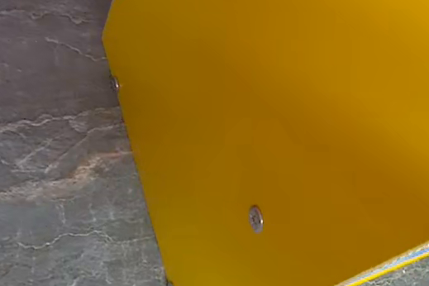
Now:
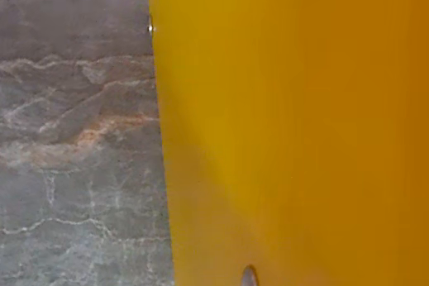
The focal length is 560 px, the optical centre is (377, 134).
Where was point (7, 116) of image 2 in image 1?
[20, 164]
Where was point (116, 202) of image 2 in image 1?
[111, 215]
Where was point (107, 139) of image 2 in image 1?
[96, 171]
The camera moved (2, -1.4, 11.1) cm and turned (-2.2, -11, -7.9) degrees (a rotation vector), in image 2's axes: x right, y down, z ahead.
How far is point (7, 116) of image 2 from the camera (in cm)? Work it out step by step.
Match in image 1: (20, 164)
Lens distortion: small
Without the rotation = (20, 164) rotated by (2.2, 11, 7.9) degrees = (157, 103)
Parallax in x = 157 - 7 = 150 px
Pixels from centre = 157 - 377 = -220 px
Depth = (focal length * move right - pixels from centre * move ahead) / parallax = (560 * 2 - (-220) * 11.1) / 150 = (1120 - (-2442)) / 150 = 3562 / 150 = 23.7 cm
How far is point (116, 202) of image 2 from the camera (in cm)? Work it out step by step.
Match in image 1: (111, 215)
Lens distortion: small, but non-square pixels can throw off triangulation
Estimated depth: about 24.6 cm
